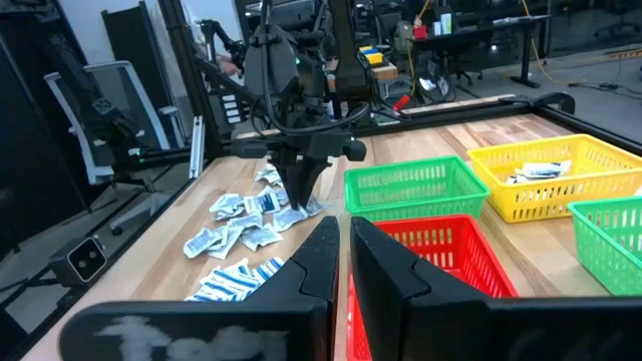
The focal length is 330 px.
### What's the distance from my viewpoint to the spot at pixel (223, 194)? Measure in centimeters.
It's roughly 58.7 cm from the lens.

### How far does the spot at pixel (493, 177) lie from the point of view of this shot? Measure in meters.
0.364 m or so.

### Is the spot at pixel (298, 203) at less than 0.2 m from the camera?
no

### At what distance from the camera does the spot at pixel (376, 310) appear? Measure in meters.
Roughly 0.079 m from the viewpoint.

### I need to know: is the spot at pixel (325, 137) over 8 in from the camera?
yes

